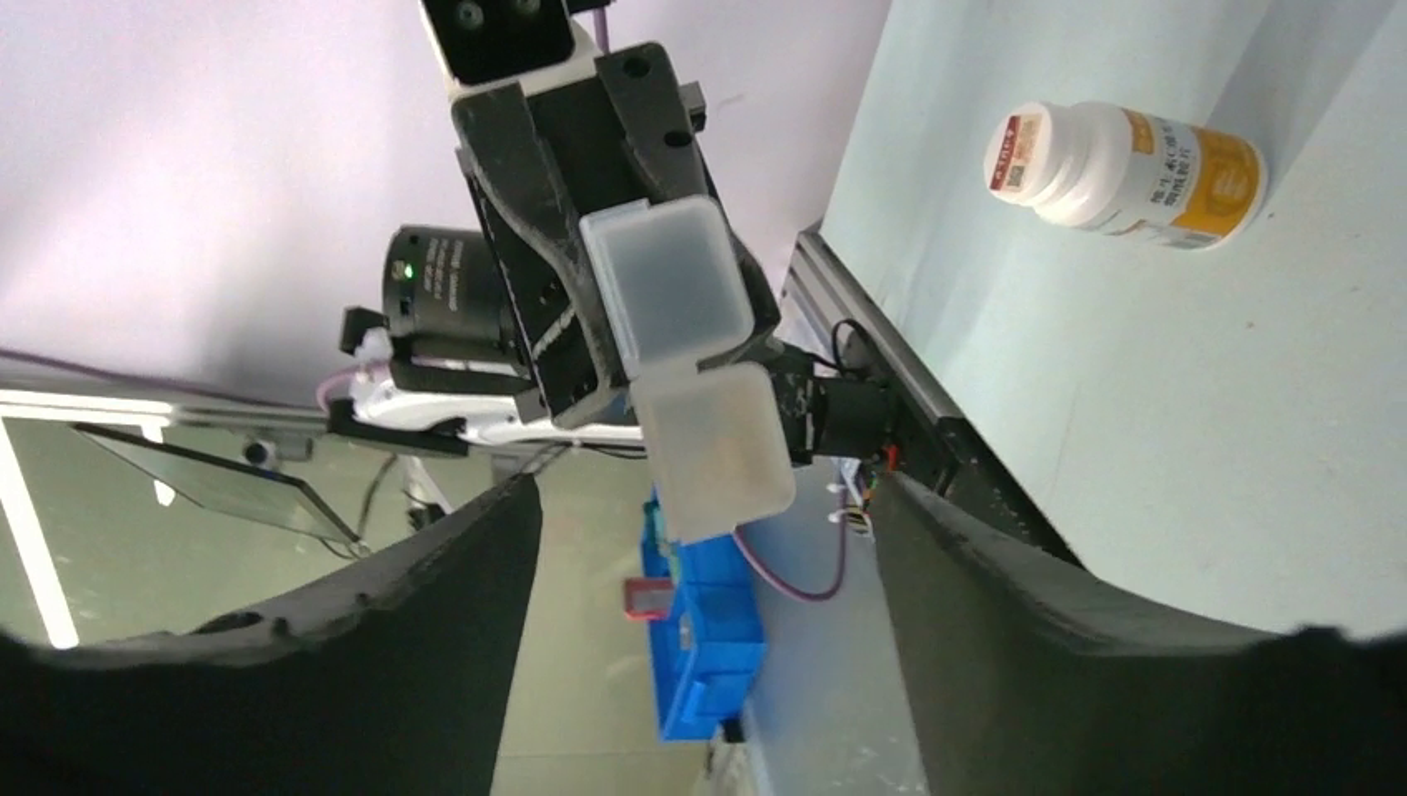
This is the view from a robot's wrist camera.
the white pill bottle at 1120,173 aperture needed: 5 centimetres
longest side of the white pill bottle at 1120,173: 11 centimetres
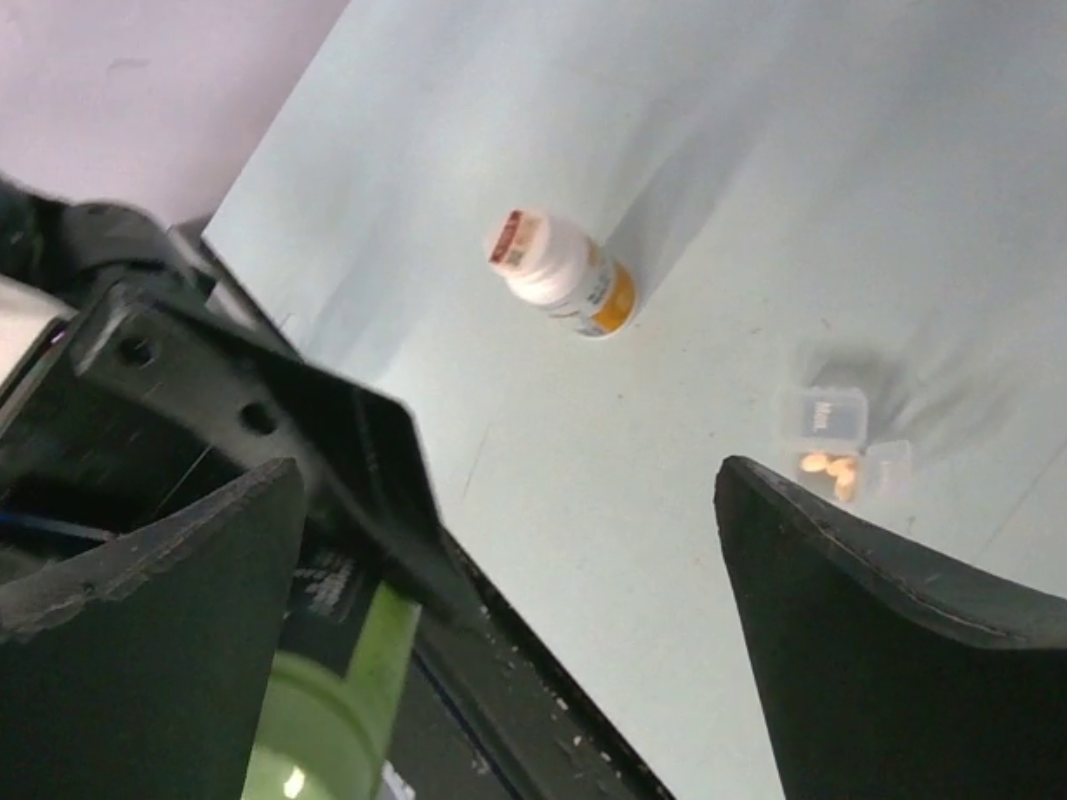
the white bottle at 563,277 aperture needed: 5 centimetres
